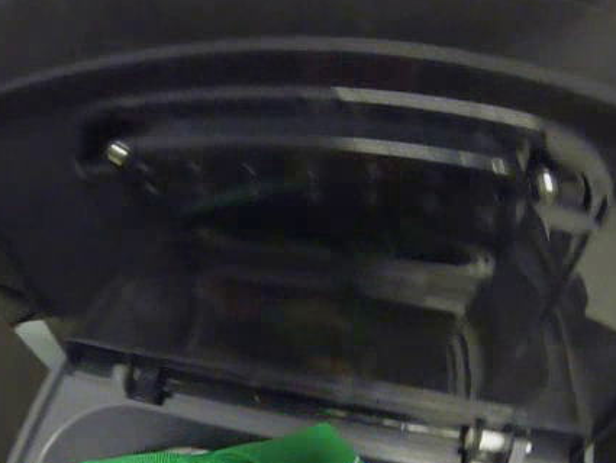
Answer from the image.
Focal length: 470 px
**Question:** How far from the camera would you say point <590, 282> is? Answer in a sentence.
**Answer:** I'd say 178 mm.

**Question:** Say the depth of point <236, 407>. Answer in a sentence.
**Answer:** It's about 274 mm away.

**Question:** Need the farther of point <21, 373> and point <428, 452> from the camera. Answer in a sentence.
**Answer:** Point <21, 373> lies farther out.

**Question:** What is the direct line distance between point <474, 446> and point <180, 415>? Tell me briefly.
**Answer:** Around 187 mm.

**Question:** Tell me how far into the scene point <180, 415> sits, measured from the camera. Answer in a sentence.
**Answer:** It's 254 mm away.

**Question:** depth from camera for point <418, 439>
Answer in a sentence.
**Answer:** It's roughly 260 mm from the lens.

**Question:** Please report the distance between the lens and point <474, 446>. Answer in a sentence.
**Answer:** It's about 248 mm away.

